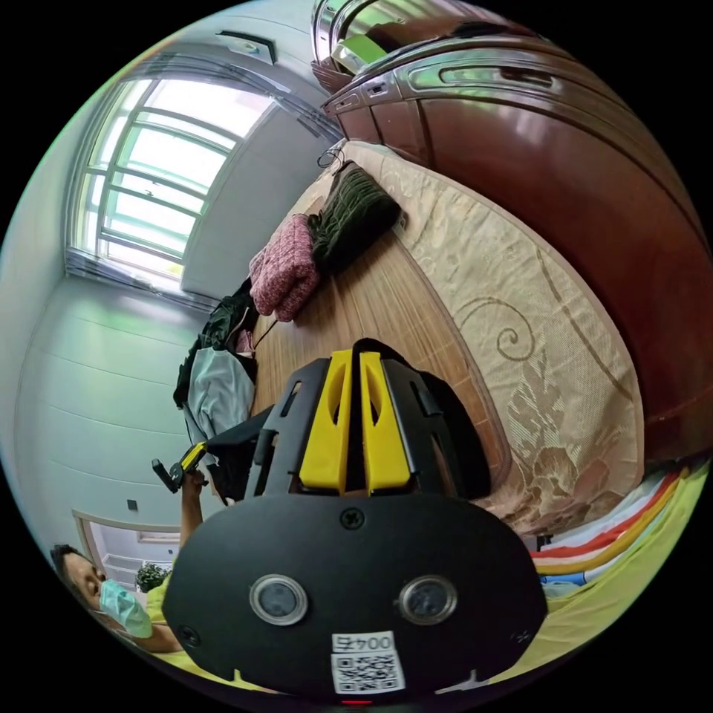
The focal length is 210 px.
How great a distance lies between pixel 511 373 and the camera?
0.910ft

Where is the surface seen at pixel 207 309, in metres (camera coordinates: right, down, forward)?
(-2.401, -0.840, 2.710)

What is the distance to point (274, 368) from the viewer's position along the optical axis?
2.962ft

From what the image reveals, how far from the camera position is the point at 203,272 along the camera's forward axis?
2.266 meters

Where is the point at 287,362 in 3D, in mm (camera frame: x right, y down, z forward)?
(-299, 1, 829)

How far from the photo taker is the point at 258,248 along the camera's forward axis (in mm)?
2291

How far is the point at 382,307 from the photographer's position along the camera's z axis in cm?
52.9

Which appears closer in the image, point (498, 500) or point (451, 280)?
point (498, 500)

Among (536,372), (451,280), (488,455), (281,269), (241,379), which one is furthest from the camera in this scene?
(241,379)

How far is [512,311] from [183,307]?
3.786 metres

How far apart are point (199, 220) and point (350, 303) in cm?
258.6

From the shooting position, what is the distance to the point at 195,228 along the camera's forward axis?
1.709m

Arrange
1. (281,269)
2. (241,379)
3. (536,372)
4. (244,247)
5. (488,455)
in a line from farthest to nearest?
1. (244,247)
2. (241,379)
3. (281,269)
4. (488,455)
5. (536,372)

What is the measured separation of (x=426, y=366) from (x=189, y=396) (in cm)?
137.9

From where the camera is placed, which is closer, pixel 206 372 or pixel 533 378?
pixel 533 378

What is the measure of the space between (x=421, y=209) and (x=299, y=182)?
2185mm

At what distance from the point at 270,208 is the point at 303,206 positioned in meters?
1.188

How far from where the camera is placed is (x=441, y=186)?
34.7 cm

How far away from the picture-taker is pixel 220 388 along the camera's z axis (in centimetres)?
103.3

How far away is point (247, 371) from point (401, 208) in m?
1.030

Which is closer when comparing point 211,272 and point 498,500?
point 498,500

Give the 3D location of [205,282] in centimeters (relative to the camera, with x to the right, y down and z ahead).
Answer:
(-226.7, -117.5, 243.0)

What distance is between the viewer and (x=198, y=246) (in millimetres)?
1927
